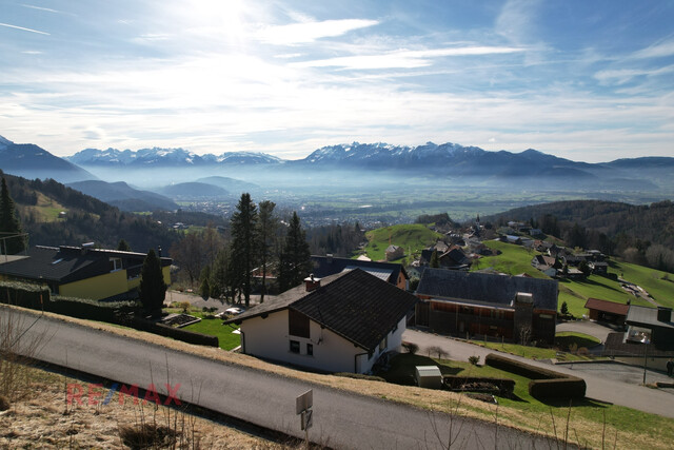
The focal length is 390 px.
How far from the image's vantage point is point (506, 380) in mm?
17844

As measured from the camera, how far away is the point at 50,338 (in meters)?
16.2

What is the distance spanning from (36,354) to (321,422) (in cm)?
1120

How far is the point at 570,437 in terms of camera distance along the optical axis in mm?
11531

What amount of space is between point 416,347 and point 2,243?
52841 mm

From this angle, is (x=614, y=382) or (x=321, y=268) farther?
(x=321, y=268)

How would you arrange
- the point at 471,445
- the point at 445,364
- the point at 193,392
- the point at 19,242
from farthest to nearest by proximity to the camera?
the point at 19,242
the point at 445,364
the point at 193,392
the point at 471,445

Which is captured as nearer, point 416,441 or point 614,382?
point 416,441

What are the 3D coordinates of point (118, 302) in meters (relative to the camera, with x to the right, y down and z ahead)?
(-15.66, 5.58, 27.70)

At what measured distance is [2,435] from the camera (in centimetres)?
750

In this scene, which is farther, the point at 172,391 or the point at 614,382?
the point at 614,382

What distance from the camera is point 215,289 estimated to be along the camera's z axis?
148 feet

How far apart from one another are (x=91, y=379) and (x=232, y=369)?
483cm

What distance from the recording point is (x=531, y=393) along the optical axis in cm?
1814

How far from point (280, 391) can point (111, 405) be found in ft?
17.5

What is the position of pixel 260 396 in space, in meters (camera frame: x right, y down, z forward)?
(-2.60, 5.84, 13.15)

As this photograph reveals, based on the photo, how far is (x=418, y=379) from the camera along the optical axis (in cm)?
1797

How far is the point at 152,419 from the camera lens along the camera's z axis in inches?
384

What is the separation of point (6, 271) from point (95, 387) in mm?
30828

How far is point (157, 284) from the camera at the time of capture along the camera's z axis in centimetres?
3078

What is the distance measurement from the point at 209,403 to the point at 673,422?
63.6 feet

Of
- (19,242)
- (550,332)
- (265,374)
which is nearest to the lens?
(265,374)

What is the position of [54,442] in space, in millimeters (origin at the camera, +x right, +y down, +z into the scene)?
(-5675, 4354, 7758)
